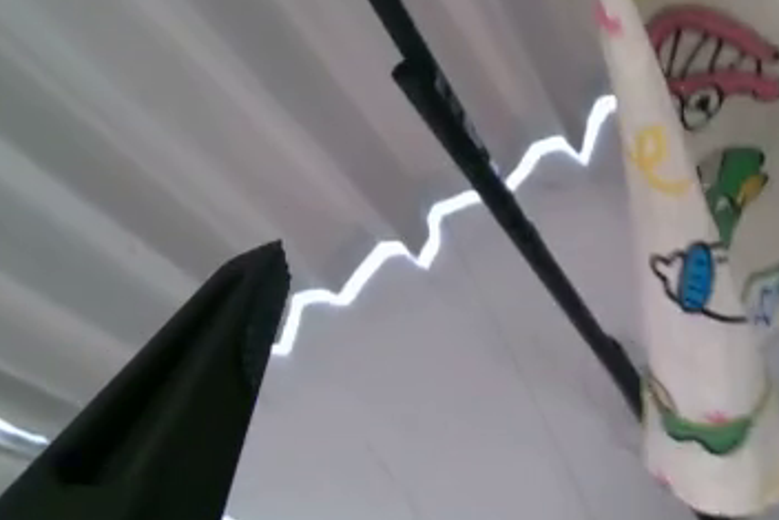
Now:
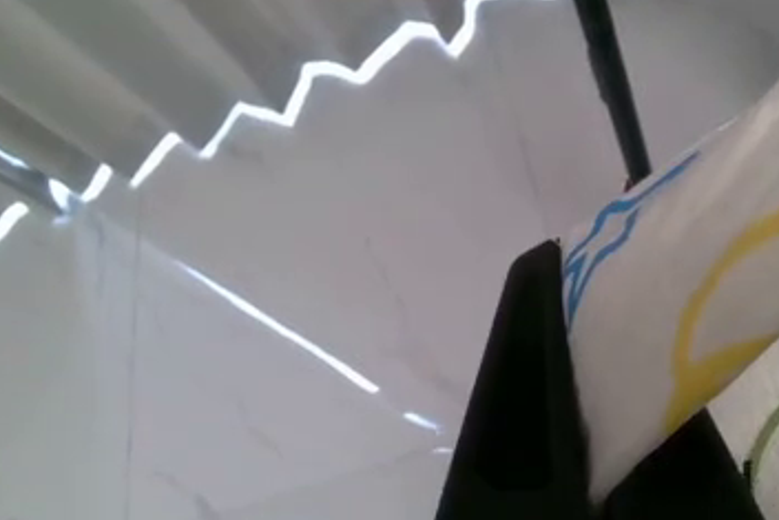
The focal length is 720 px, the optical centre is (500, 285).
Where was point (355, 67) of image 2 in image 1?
[337, 291]
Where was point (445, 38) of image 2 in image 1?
[414, 252]
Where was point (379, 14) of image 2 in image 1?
[353, 241]
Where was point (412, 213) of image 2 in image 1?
[410, 413]
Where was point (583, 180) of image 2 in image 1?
[560, 350]
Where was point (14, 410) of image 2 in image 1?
out of view
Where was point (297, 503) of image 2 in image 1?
out of view
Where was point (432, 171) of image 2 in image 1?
[422, 370]
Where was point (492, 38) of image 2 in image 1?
[459, 249]
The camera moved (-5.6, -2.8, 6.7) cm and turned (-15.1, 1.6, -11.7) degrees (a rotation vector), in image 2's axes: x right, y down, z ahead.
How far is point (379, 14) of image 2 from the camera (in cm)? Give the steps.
Same point in image 1: (353, 241)
Lens distortion: small
Corrected for the turn = (353, 241) rotated by (15.1, -1.6, 11.7) degrees = (356, 9)
Disparity in x = 356 - 379 = -23 px
Pixels from centre = 356 - 500 = -144 px
Depth = (focal length × move right - pixels from centre × move ahead) / disparity = (720 × (-5.6) - (-144) × 6.7) / (-23) = (-4032 - (-964.8)) / (-23) = -3067.2 / (-23) = 133.4 cm
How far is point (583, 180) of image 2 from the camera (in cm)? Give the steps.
Same point in image 1: (560, 350)
Lens distortion: small
Corrected for the turn = (560, 350) rotated by (15.1, -1.6, 11.7) degrees = (545, 169)
Disparity in x = 545 - 583 = -38 px
Pixels from centre = 545 - 500 = 45 px
Depth = (focal length × move right - pixels from centre × move ahead) / disparity = (720 × (-5.6) - 45 × 6.7) / (-38) = (-4032 - 301.5) / (-38) = -4333.5 / (-38) = 114.0 cm
